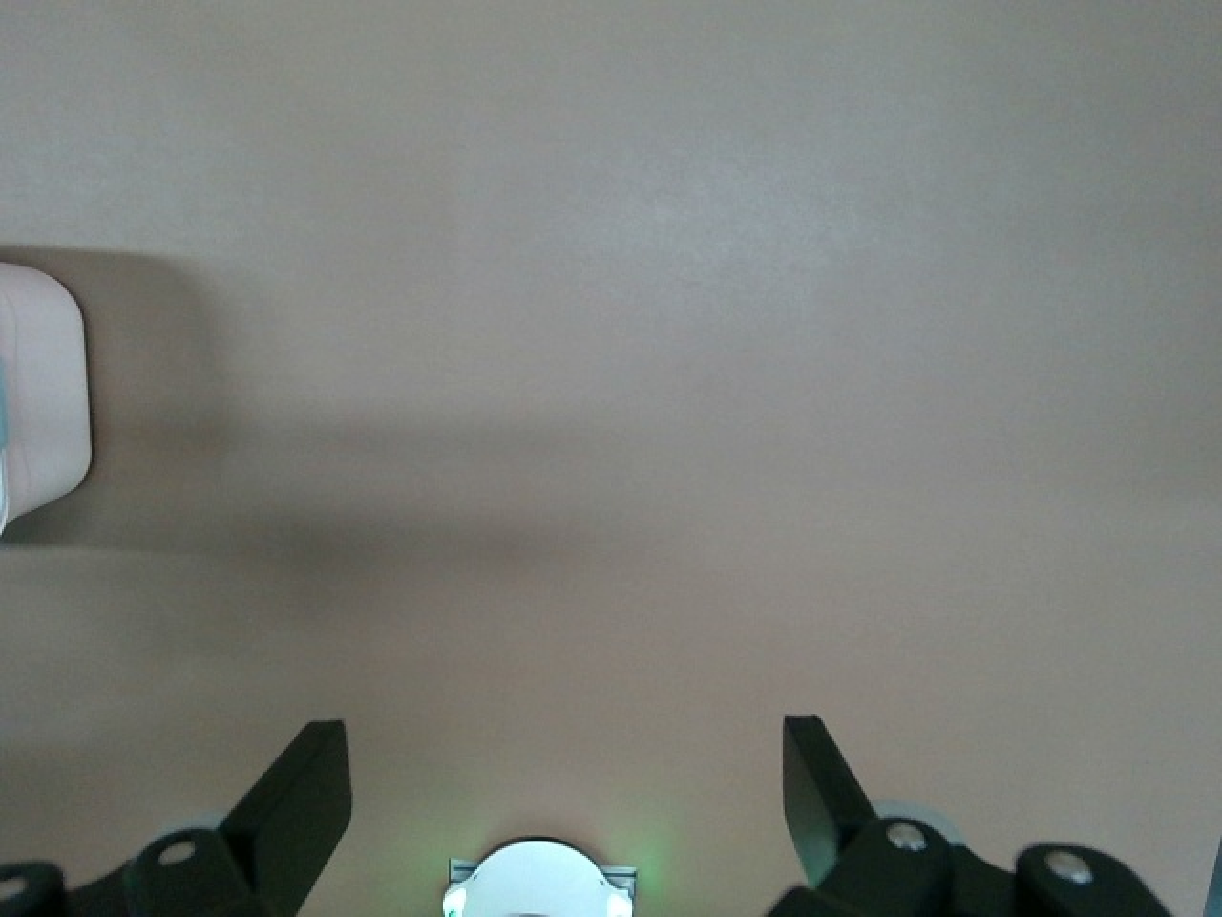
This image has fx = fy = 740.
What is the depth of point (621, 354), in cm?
63.0
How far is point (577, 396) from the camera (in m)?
0.637
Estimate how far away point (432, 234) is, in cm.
61.0
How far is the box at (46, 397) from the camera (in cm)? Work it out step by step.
Real span ~ 18.0 cm
Endpoints: (46, 276), (46, 503)
Span in the image = 503 - 276 = 227 px
Distance = focal length * real span / span in the image = 740 * 18.0 / 227 = 58.7 cm
